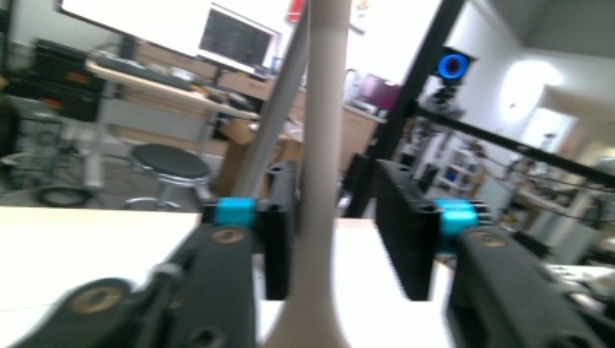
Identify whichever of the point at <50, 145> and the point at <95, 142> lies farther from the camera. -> the point at <95, 142>
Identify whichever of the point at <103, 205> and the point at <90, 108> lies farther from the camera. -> the point at <90, 108>
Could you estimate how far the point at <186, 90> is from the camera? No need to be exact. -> 1.6 metres
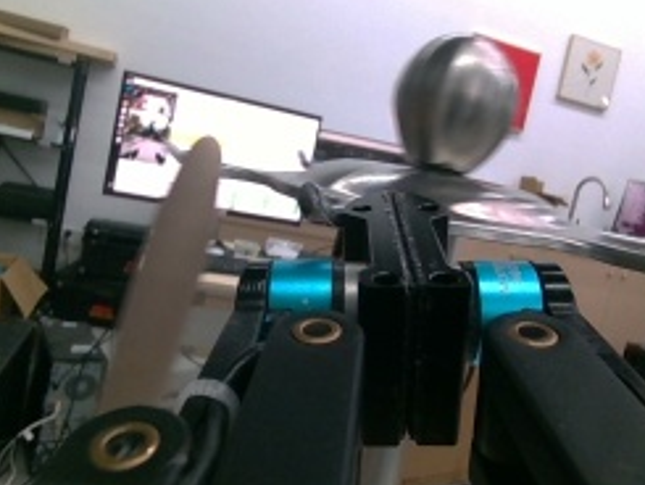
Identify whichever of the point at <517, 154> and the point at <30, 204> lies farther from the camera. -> the point at <517, 154>
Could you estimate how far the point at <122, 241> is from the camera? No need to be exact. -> 2.7 metres
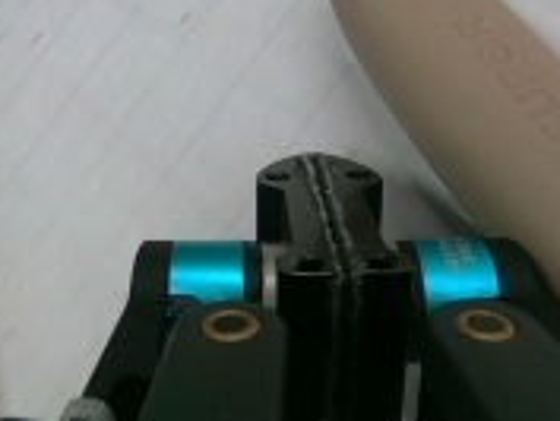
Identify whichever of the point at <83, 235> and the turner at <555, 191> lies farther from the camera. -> the point at <83, 235>
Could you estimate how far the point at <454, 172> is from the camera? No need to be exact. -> 0.1 metres
